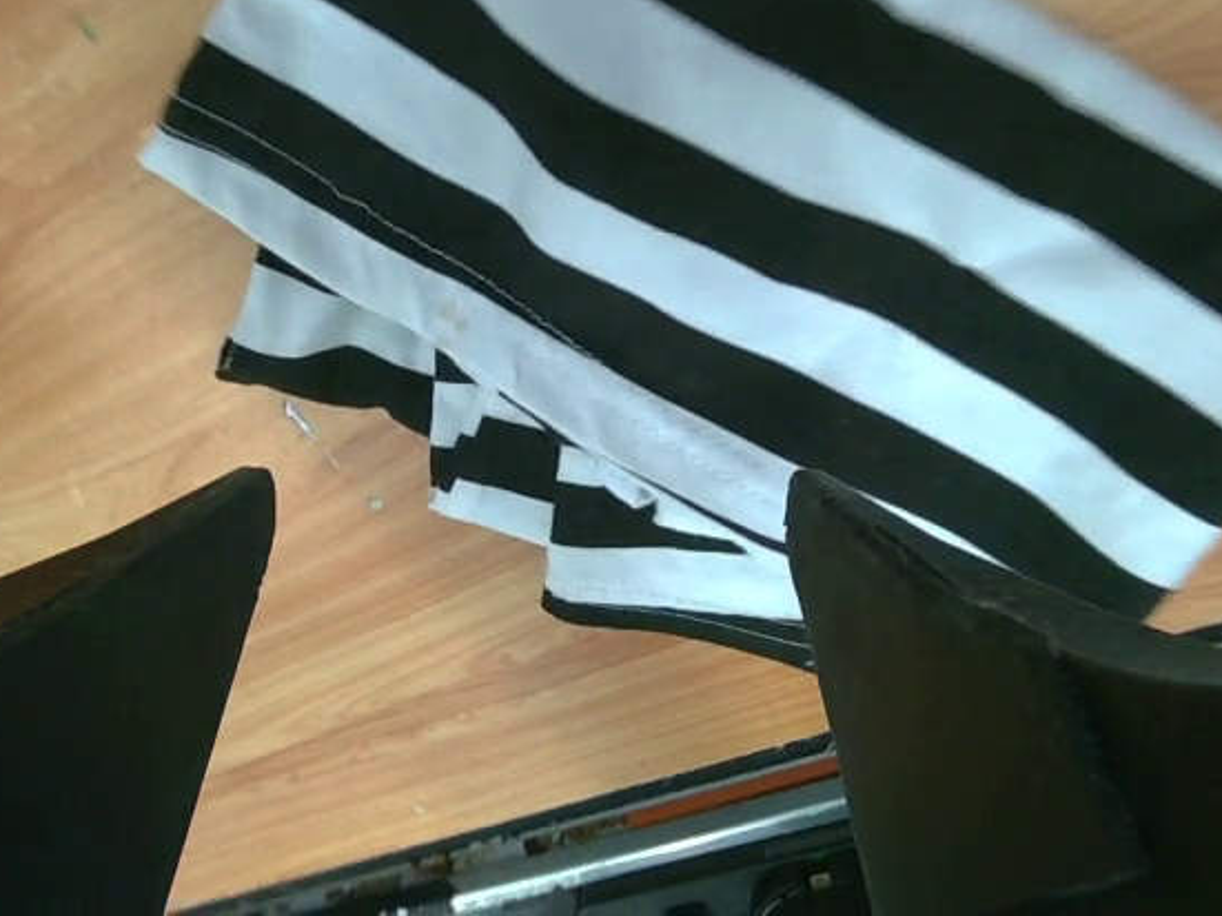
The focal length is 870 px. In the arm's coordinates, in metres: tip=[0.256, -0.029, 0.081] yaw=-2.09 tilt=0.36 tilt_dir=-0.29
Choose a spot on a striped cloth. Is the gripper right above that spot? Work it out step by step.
Striped cloth: at (642, 171)
Going straight down, the gripper lands at: (557, 335)
Offset right in the picture ≈ 0.018 m
Offset up in the picture ≈ 0.038 m
Picture right, in the arm's axes = (cos(yaw), sin(yaw)) = (cos(-2.09), sin(-2.09)) = (-0.496, -0.868)
Picture up, in the arm's axes = (-sin(yaw), cos(yaw)) = (0.868, -0.496)
Move = offset right × picture right + offset up × picture up = 0.018 × (-0.496, -0.868) + 0.038 × (0.868, -0.496) = (0.024, -0.034) m
Goal = tip + move = (0.256, -0.029) + (0.024, -0.034) = (0.280, -0.063) m
Distance to move = √(0.024² + (-0.034)²) = 0.042 m
Lined up (within 0.02 m)? 0.042 ≥ 0.02, so no
